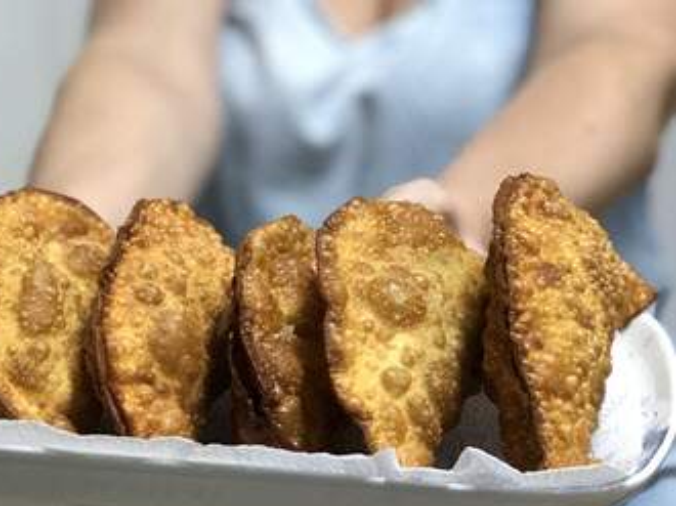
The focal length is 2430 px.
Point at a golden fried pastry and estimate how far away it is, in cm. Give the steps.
Location: (552, 322)
Edge pixels: (552, 466), (554, 183)
Span in pixels = sqrt((554 - 552)^2 + (466 - 183)^2) = 283 px
Actual span: about 11.3 cm
Distance = focal length * actual span / span in pixels = 2430 * 11.3 / 283 = 97.0 cm
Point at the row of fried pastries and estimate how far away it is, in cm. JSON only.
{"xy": [134, 314], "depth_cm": 99.2}
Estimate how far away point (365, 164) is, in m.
1.375
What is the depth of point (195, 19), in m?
1.421
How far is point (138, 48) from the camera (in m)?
1.437
